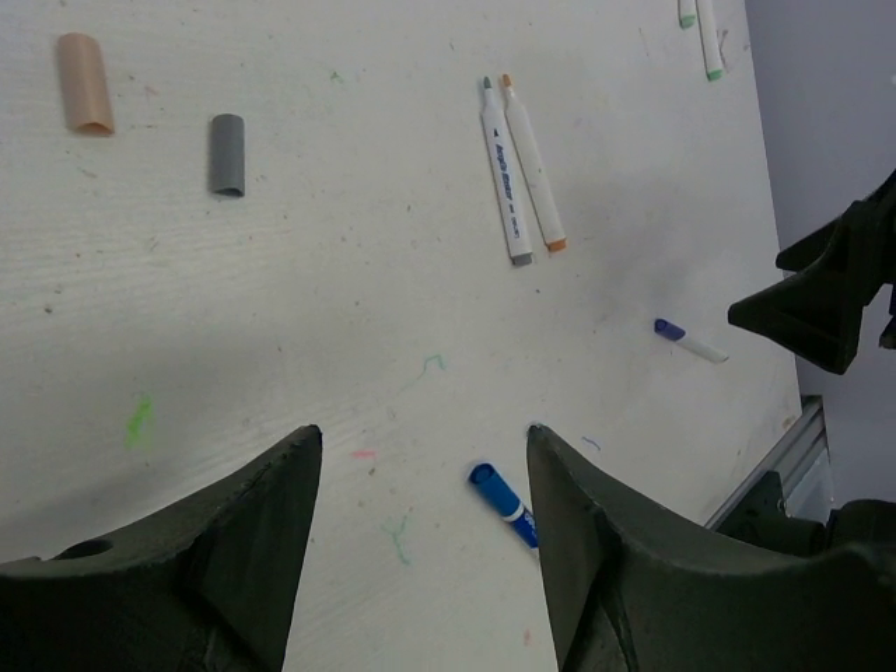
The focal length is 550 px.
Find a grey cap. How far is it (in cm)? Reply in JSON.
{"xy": [227, 153], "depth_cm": 21.3}
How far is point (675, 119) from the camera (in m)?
0.49
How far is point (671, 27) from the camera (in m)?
0.49
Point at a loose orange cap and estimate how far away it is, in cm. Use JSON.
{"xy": [83, 84], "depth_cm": 18.5}
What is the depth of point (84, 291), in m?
0.19
